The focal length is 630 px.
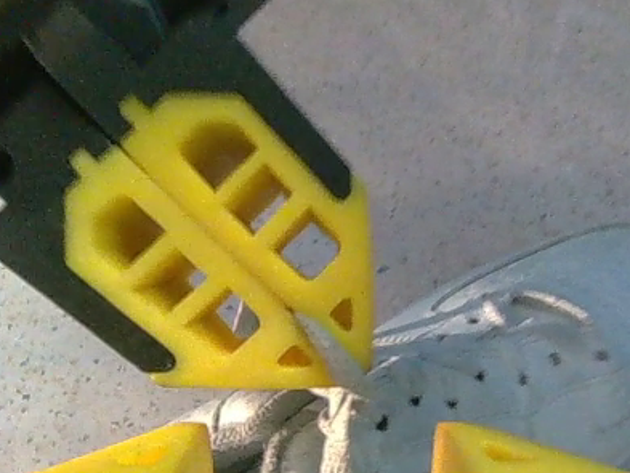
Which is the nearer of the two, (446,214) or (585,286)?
(585,286)

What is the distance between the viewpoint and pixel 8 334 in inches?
12.66

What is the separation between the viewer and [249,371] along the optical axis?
113 millimetres

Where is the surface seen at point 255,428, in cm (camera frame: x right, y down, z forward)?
(-1.4, 4.6, 15.1)

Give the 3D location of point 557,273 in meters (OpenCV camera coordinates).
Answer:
(0.085, 0.013, 0.221)

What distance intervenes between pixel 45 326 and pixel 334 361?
0.825ft

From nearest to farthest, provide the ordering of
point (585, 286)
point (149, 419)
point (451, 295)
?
point (585, 286), point (451, 295), point (149, 419)

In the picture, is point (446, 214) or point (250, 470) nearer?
point (250, 470)

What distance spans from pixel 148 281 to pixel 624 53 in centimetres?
39.1

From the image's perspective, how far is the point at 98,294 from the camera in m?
0.105

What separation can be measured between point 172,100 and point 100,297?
35 millimetres

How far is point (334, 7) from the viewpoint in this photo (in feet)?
1.652

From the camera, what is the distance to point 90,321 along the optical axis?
0.106m

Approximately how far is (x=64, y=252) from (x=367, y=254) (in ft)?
0.168

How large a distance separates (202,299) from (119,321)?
1.4 cm

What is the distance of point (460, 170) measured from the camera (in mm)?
351

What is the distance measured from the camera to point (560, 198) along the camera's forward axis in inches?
12.80

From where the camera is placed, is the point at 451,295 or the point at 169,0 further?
the point at 451,295

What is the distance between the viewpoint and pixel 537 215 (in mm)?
320

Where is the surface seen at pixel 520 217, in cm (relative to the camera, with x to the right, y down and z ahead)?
(10.5, -1.0, 32.1)

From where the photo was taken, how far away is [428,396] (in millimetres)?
170

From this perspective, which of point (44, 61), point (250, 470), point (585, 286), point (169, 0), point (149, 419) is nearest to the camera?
point (44, 61)

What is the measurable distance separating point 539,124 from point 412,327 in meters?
0.203
